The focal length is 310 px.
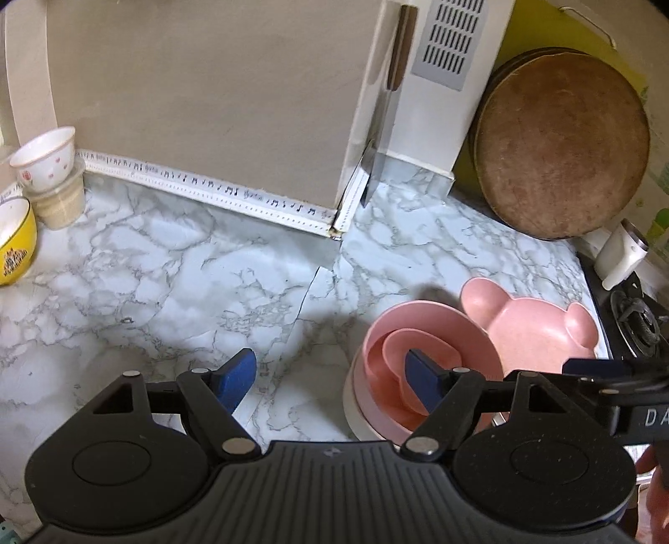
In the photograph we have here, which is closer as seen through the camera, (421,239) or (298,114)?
(298,114)

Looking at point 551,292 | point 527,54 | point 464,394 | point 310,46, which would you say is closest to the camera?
point 464,394

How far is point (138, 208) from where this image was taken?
378 millimetres

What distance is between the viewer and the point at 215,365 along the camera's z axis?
0.267 meters

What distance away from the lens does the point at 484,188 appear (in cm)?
48.5

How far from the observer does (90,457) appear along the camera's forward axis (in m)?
0.044

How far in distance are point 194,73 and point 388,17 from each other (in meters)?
0.192

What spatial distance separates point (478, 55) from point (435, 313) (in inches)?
15.58

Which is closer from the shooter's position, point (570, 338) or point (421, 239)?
point (570, 338)

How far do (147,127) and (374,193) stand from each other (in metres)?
0.360

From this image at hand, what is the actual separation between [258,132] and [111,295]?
0.238 meters

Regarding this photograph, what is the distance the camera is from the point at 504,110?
37.0cm

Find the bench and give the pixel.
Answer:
(167,285)

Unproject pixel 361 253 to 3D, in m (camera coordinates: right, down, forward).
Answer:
(0.039, -0.032, 0.400)

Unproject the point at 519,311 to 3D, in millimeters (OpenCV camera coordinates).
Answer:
(220, 38, 316)

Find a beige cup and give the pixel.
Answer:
(59,203)

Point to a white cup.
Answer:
[44,157]

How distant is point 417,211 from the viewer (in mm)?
494

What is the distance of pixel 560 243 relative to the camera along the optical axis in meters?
0.554

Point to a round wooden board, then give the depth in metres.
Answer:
(560, 151), 0.387 metres

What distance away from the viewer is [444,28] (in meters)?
0.324
